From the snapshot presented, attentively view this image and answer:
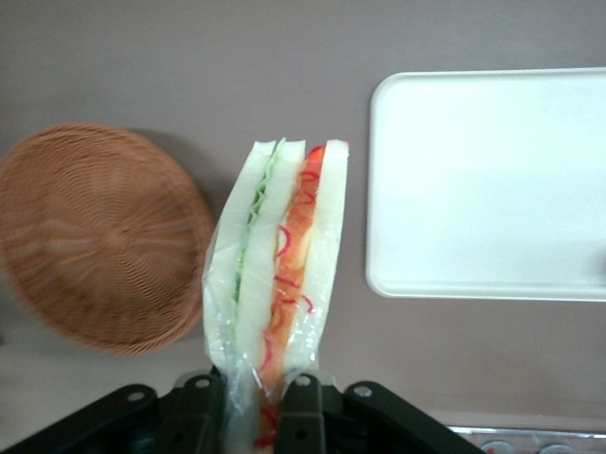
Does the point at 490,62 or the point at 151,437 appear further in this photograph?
the point at 490,62

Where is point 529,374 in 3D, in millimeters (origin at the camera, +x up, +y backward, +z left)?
(-193, -495, -304)

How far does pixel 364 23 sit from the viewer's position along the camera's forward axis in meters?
0.397

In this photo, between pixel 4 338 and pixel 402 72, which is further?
pixel 4 338

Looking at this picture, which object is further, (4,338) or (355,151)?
(4,338)

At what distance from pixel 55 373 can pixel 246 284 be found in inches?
23.74

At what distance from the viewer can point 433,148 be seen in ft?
1.392

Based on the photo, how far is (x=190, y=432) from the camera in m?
0.085

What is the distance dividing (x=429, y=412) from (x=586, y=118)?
16.78 inches

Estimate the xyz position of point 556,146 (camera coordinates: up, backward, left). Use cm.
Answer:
(9.7, -41.1, -28.2)

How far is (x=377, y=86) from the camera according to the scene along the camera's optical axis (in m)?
0.413

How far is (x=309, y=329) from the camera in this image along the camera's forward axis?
0.432 feet

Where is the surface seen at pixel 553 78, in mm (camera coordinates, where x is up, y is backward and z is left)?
(166, -393, -267)

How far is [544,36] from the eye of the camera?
385 millimetres

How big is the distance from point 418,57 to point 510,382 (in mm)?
441

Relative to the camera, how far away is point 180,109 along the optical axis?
43.9 centimetres

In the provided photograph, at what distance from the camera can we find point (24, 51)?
1.431 ft

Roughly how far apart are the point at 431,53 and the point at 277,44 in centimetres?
17.0

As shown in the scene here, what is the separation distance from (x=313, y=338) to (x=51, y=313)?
504 millimetres

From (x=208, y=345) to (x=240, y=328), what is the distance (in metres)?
0.019

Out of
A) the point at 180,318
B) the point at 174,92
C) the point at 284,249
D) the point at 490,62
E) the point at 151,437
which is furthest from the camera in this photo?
the point at 180,318

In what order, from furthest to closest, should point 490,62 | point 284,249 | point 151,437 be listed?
point 490,62 → point 284,249 → point 151,437

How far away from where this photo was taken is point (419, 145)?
0.425 m
